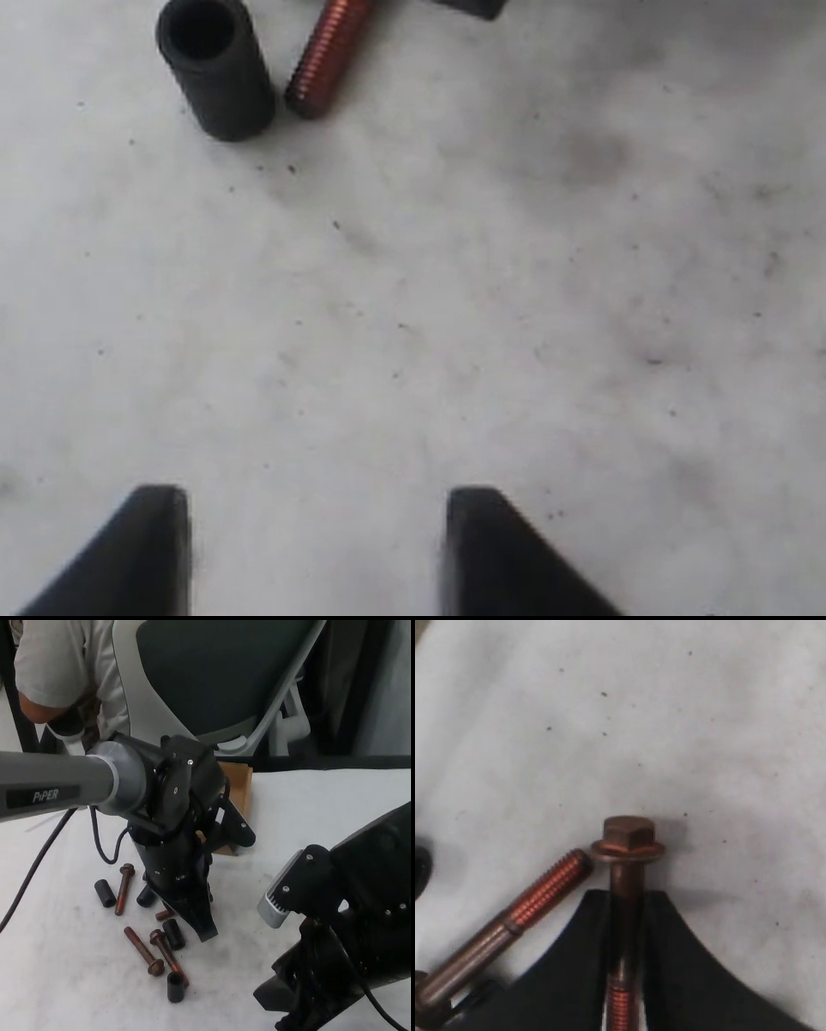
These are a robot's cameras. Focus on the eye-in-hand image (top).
(1) At what distance from the camera does the sleeve at column 215, row 61 appear? I need it in cm.
Solution: 17.8 cm
(2) Next, the distance between the sleeve at column 215, row 61 and the spot at column 398, row 579. I need it in cm.
Solution: 10.3 cm
(3) How far is the spot at column 609, row 395 away from the spot at column 274, row 365? I need it in cm.
Solution: 6.5 cm
